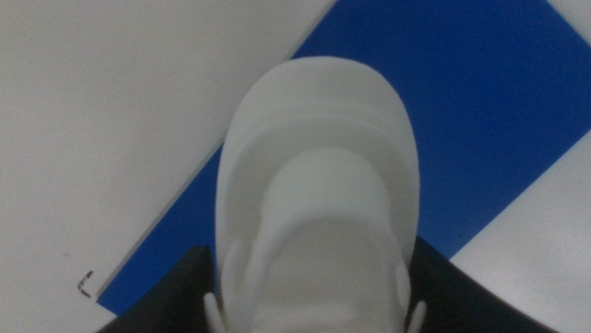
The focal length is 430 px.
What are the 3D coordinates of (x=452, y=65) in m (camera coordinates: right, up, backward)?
(0.053, 0.034, -0.145)

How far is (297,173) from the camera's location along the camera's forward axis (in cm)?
14.3

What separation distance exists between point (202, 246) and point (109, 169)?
65 millimetres

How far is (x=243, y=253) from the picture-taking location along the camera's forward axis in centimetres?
14.2

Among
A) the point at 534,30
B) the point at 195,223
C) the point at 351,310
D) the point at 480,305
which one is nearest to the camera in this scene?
the point at 480,305

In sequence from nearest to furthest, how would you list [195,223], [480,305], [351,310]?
1. [480,305]
2. [351,310]
3. [195,223]

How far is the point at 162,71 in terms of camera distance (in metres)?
0.150

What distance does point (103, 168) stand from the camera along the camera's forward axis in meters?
0.159

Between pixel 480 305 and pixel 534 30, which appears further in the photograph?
pixel 534 30

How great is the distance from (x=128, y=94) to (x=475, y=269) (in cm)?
14.7

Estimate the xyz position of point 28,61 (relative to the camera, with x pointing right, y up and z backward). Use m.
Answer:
(-0.093, 0.037, -0.151)

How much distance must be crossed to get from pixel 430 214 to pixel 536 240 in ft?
0.140

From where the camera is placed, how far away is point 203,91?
151 mm

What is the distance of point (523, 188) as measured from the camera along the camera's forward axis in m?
0.157

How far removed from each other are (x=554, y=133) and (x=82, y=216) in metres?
0.176

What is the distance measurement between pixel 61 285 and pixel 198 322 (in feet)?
0.340

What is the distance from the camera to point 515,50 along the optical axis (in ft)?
0.470

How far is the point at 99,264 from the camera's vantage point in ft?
0.559

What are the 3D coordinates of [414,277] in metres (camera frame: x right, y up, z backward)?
(0.029, -0.027, -0.104)

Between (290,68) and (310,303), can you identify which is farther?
(290,68)

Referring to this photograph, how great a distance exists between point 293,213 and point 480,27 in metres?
0.087

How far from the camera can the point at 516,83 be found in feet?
0.479

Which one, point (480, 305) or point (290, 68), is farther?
point (290, 68)
